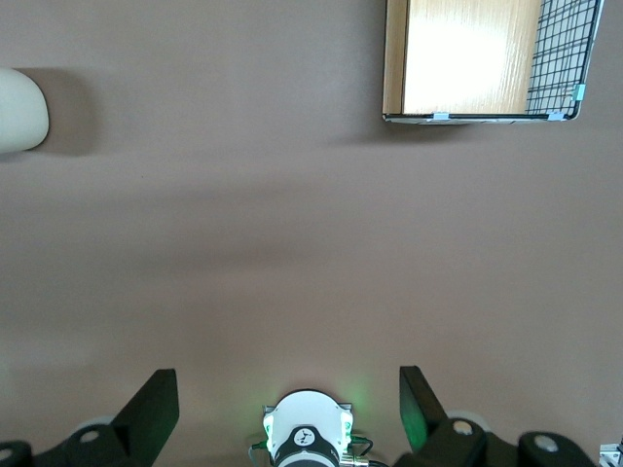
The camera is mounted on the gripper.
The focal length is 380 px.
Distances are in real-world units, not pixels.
The distance of pixel (196, 404) from pixel (339, 68) is about seventy-two centimetres.
Looking at pixel (531, 442) and pixel (563, 221), the camera sits closer to pixel (531, 442).
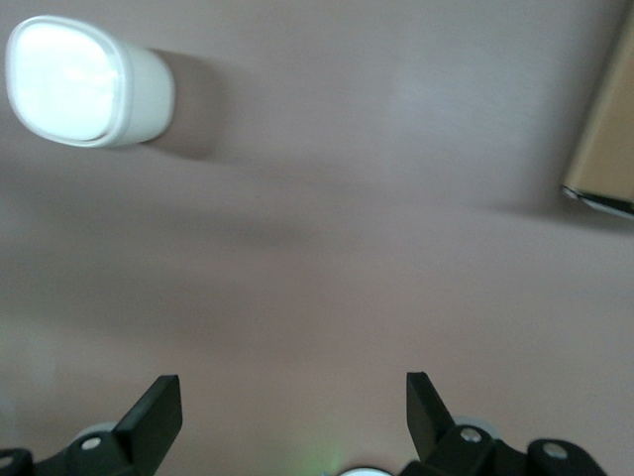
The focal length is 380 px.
The distance of pixel (205, 111) from pixel (366, 41) is about twenty-four centimetres.
Looking at pixel (41, 434) and pixel (366, 41), the camera sits closer to pixel (366, 41).
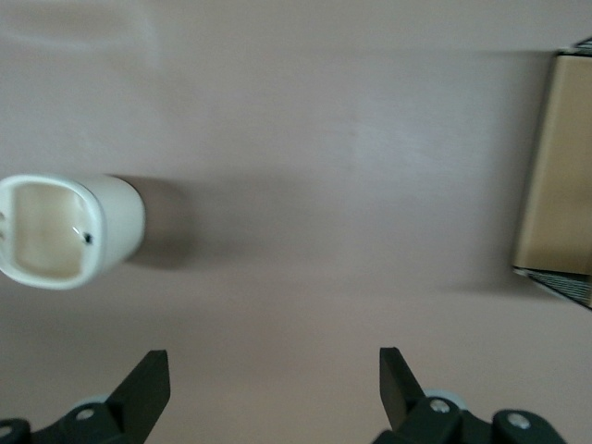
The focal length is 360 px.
The distance of pixel (277, 428) from pixel (79, 307) is about thirty-eight centimetres.
Looking at pixel (79, 307) and pixel (48, 267), the camera sits closer to pixel (48, 267).
